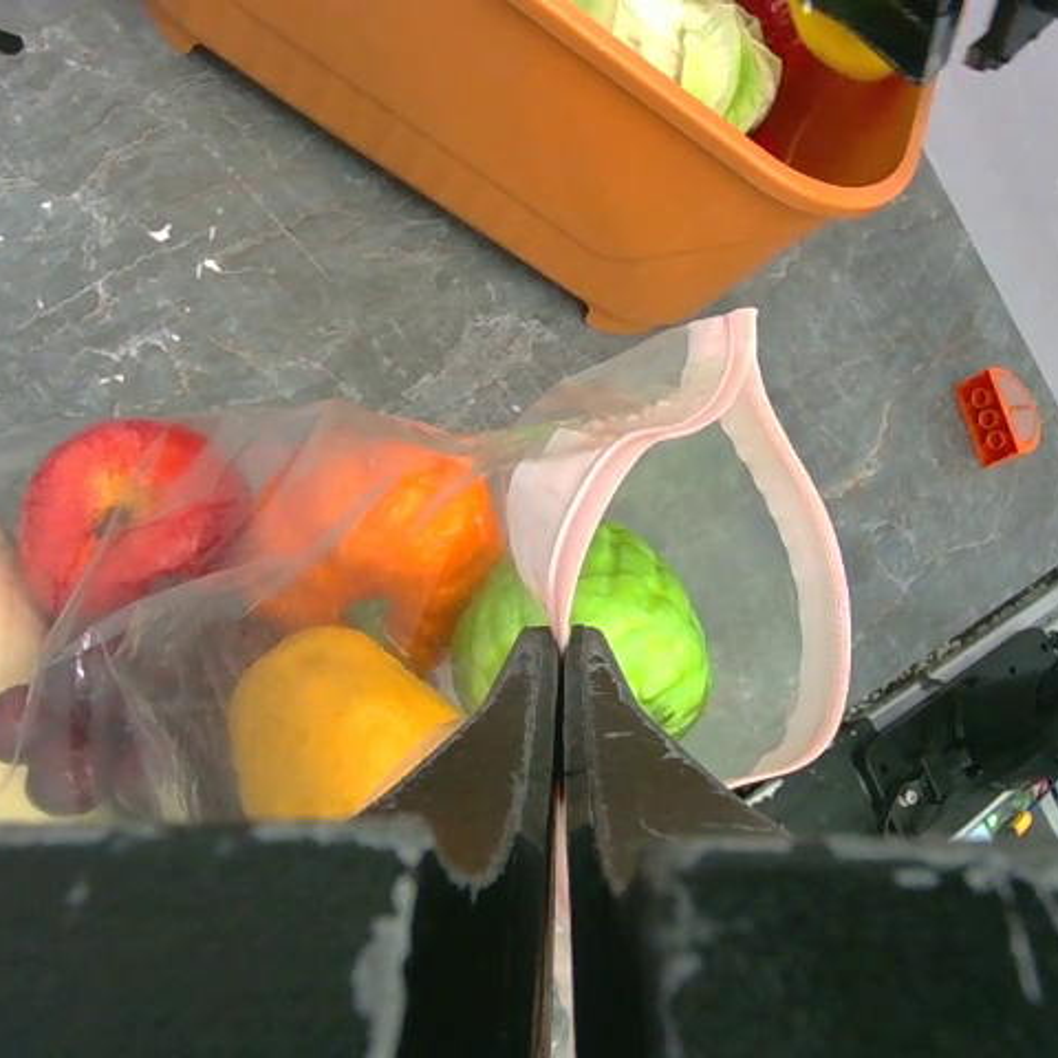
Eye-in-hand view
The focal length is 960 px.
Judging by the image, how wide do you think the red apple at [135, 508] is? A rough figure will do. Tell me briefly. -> 8 cm wide.
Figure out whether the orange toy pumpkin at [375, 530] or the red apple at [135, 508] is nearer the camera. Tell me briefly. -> The orange toy pumpkin.
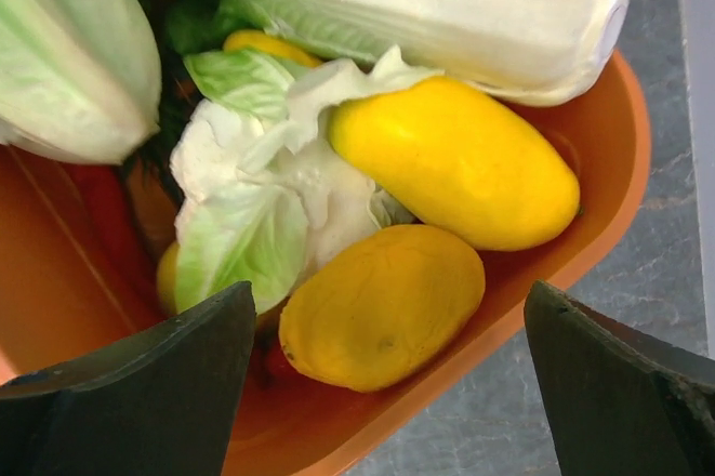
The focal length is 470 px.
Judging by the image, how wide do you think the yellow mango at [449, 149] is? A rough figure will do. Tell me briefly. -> 6 cm wide.
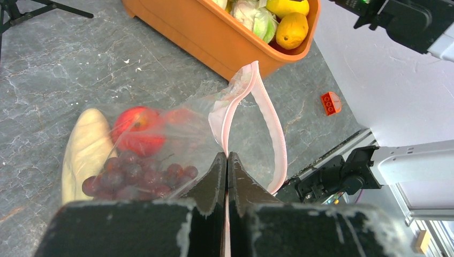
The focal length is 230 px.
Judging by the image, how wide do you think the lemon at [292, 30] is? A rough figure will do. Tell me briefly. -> 6 cm wide.
